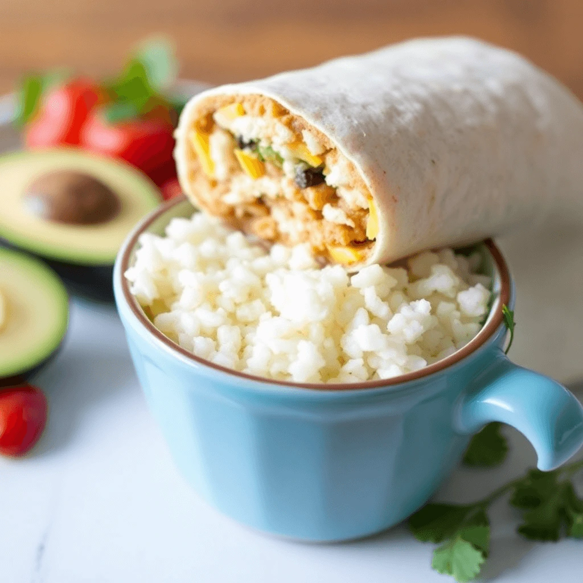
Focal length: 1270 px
Next, the distance between the corn kernel @ <202, 151> and the cherry tomato @ <130, 142>. -> Around 0.121 meters.
Which of the corn kernel @ <202, 151> and the cherry tomato @ <130, 142> is the camera farther from? -> The cherry tomato, by depth.
Please determine how far apart the point at <491, 5> and the point at <451, 423> are. -> They're about 0.353 meters apart.
How far is the point at <110, 240> from where the picture was taken? -> Around 0.368 meters.
i need the depth for the point at <491, 5> -> 0.588 meters or so.
